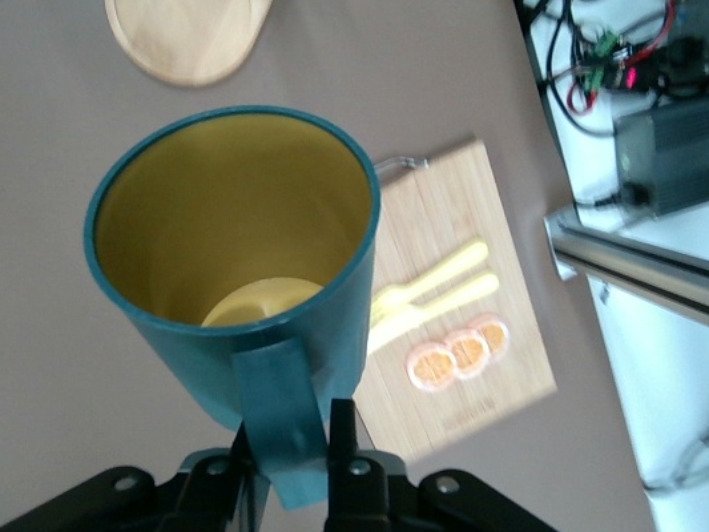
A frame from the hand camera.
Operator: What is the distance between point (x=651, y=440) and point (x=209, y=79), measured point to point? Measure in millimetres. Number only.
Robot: 754
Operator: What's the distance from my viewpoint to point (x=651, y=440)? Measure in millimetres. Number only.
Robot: 752
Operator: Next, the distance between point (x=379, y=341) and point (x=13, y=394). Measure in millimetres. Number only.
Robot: 389
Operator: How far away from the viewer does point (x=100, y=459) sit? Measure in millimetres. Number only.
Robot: 560
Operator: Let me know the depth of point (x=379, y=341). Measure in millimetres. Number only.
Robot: 582
